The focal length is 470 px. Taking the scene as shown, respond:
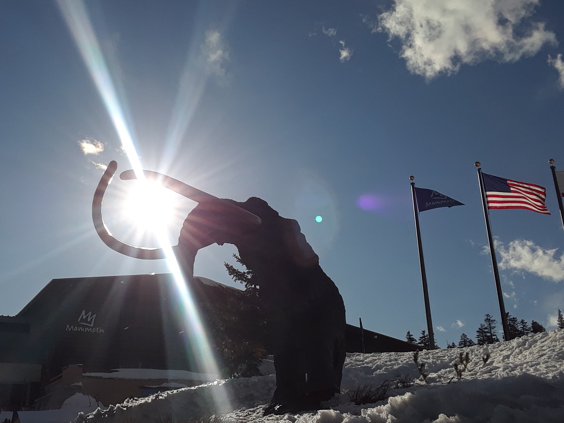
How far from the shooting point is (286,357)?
7.10 m

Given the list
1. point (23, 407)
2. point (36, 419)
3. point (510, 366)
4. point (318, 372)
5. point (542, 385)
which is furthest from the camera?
point (23, 407)

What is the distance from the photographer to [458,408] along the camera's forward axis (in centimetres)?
314

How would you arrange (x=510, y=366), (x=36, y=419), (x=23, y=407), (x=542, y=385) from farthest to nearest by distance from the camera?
(x=23, y=407) → (x=36, y=419) → (x=510, y=366) → (x=542, y=385)

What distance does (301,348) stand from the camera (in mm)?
7019

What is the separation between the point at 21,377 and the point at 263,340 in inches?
757

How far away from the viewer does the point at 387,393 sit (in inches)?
250

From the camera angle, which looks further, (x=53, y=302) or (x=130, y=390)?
(x=53, y=302)

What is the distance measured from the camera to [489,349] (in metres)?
13.6

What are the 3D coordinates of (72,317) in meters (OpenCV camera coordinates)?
(-13.30, 6.80, 29.26)

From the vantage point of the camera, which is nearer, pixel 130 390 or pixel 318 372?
pixel 318 372

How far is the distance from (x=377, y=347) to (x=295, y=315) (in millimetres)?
20657

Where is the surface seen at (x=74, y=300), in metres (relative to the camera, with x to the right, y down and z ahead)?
(-13.54, 5.85, 29.95)

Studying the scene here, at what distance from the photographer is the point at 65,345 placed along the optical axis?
2852 cm

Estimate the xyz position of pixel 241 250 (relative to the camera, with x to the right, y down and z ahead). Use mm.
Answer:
(-625, 606, 7168)

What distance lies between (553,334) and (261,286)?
920 centimetres

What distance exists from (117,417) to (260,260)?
467 cm

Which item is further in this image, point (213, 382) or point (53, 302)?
point (53, 302)

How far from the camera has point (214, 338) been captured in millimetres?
24018

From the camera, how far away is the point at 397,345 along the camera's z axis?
26516 mm

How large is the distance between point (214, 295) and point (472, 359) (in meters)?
13.3

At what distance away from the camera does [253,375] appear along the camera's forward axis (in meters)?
14.6

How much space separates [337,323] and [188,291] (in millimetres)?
2428
